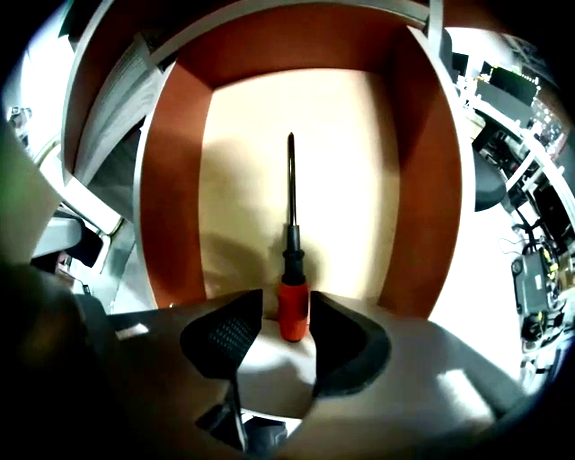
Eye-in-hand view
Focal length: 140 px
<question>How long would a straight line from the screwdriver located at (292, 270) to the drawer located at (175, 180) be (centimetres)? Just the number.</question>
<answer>12</answer>
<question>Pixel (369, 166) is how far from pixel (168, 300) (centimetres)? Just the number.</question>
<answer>19</answer>
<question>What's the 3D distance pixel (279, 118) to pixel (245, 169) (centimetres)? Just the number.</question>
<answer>5</answer>
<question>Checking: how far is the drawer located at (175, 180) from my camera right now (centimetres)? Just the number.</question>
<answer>9</answer>
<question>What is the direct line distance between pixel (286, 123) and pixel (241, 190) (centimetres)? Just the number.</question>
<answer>6</answer>
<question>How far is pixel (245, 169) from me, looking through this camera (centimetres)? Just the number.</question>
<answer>10</answer>
